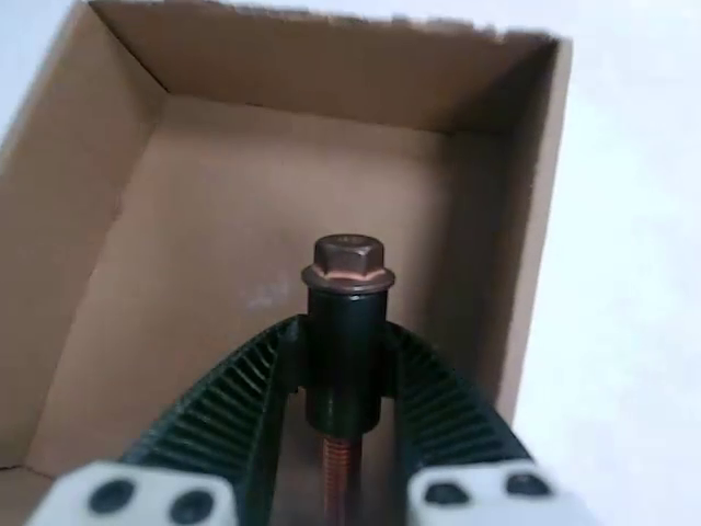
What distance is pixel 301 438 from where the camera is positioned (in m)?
0.16

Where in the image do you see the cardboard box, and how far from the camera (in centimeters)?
(122,218), 19.7 centimeters

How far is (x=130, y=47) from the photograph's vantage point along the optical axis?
0.19m

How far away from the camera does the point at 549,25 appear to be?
0.625 feet

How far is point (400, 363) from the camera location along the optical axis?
0.387 ft

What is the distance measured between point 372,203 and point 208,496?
0.409ft

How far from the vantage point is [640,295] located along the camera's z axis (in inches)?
6.13

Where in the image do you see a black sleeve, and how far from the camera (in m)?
[343,379], 0.125 m

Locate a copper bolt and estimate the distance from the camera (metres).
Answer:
[347, 262], 0.120 metres

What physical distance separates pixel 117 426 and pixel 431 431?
126 millimetres

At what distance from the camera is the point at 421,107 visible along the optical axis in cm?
17.9

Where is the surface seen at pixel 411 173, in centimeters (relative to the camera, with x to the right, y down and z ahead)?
(1.9, -3.3, 18.4)

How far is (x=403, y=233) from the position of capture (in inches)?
6.94

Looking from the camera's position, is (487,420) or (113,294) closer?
(487,420)

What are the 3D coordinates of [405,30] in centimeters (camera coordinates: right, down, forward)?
(1.4, -7.0, 14.8)

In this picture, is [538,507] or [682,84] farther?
[682,84]

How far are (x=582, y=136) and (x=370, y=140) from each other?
7.6cm

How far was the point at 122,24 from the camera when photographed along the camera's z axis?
17.8 cm

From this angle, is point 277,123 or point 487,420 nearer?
point 487,420

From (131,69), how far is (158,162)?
3.7 centimetres
